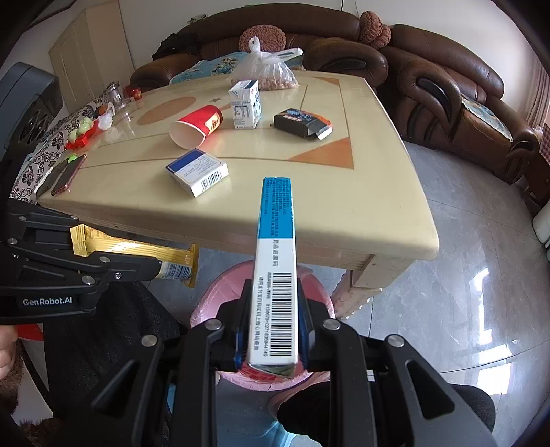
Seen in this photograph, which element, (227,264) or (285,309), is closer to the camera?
(285,309)

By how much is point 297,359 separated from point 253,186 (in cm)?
23.6

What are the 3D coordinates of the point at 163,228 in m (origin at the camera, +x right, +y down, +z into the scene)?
(-0.164, -0.006, 0.288)

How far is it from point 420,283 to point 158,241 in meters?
1.059

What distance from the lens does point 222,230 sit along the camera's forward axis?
0.849 ft

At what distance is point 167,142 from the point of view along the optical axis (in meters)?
0.380

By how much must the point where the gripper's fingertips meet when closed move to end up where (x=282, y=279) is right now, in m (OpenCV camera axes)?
(0.003, -0.016, -0.040)

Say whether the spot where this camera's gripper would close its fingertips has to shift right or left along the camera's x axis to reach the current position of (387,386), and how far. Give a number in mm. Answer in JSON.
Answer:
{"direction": "right", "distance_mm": 39}

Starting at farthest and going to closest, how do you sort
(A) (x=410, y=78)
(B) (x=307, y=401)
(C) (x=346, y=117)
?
(A) (x=410, y=78) > (C) (x=346, y=117) > (B) (x=307, y=401)

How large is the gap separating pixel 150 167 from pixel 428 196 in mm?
1146

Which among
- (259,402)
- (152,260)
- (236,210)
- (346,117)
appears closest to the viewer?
(152,260)

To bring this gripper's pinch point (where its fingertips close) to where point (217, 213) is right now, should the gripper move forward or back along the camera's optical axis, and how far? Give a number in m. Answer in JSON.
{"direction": "forward", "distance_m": 0.124}

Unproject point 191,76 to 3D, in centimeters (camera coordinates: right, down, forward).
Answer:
(-54.8, -105.9, 107.4)

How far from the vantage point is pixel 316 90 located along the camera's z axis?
1.631 ft

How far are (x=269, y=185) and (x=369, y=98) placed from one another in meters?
0.567

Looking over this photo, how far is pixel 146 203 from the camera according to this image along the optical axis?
277 mm

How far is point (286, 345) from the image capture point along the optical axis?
7.1 centimetres

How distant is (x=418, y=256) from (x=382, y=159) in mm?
173

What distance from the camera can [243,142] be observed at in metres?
0.343

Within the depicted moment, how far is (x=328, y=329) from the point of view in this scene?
74 millimetres

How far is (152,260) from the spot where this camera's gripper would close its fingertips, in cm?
8.7

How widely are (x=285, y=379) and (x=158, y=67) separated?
187.5 centimetres

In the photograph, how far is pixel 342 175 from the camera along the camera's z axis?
27.7 cm

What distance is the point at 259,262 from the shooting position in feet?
0.311

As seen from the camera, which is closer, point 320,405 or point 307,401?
point 320,405

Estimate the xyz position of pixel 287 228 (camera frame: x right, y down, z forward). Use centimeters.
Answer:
(0.8, -0.2, 10.7)

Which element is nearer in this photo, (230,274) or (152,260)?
(152,260)
